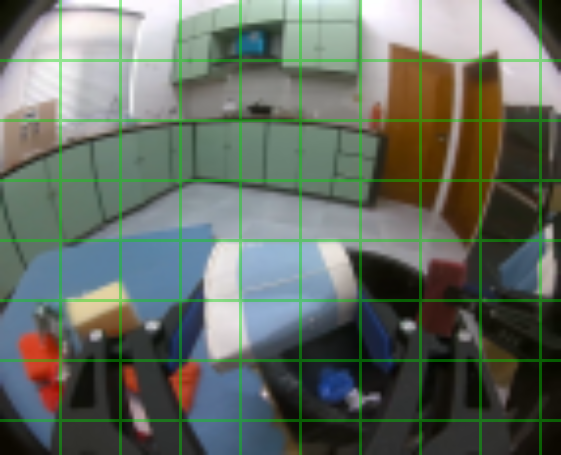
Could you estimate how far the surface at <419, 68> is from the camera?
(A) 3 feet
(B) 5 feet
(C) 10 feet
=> B
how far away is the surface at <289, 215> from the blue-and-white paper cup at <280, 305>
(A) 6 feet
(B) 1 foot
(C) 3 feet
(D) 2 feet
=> A
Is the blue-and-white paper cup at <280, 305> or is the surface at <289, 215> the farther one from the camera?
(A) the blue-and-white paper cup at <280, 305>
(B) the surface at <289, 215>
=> B
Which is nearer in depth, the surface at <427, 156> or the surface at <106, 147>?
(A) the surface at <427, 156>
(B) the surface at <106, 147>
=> B
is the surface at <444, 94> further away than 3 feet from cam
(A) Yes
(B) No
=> A
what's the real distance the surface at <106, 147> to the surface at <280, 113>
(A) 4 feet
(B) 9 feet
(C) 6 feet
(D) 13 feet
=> C
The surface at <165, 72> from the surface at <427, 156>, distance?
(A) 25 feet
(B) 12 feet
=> B
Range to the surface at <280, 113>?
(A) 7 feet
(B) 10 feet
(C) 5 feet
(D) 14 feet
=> A
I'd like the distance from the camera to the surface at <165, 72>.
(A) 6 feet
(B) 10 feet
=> A
